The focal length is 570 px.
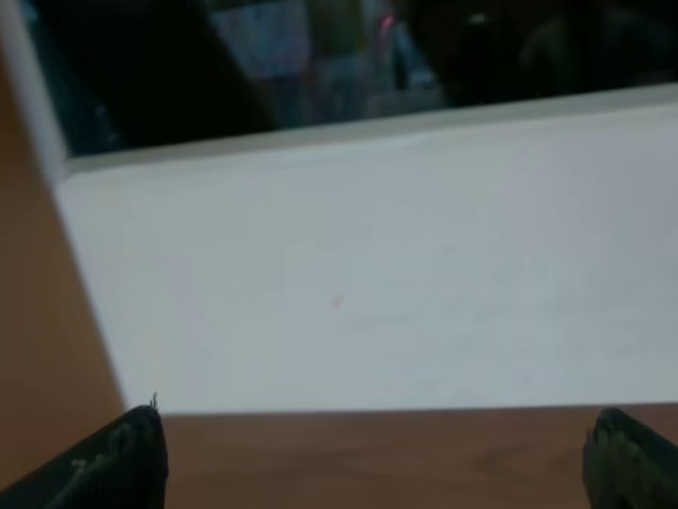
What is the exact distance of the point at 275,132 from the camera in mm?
681

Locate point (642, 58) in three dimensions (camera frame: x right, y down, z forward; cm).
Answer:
(32.1, -20.7, 57.1)

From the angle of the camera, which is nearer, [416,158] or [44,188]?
[416,158]

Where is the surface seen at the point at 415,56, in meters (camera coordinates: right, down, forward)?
(0.085, -0.221, 0.624)

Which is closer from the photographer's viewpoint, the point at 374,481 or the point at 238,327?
the point at 374,481

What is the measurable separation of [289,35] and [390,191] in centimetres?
21.3

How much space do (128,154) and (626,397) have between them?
68.7cm

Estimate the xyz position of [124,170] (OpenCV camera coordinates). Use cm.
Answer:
(-26.3, -10.4, 71.4)

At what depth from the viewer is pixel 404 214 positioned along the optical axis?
0.65m

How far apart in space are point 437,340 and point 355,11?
0.40 meters

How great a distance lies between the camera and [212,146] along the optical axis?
0.69m

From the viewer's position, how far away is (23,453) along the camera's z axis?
26.93 inches

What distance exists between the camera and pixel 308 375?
76.9 cm

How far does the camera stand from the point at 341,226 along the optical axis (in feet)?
2.22

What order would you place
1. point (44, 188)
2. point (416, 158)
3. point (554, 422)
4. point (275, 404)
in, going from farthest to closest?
point (275, 404) → point (44, 188) → point (554, 422) → point (416, 158)

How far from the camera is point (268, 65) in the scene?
66.5cm

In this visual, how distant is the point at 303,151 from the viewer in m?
0.66

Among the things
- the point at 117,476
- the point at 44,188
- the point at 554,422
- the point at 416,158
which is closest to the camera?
the point at 117,476

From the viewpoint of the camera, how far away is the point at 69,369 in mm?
759

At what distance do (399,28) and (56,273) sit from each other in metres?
0.52

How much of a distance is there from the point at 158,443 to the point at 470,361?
64.8cm

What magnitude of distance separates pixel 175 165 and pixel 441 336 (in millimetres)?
386

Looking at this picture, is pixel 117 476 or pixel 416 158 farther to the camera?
pixel 416 158
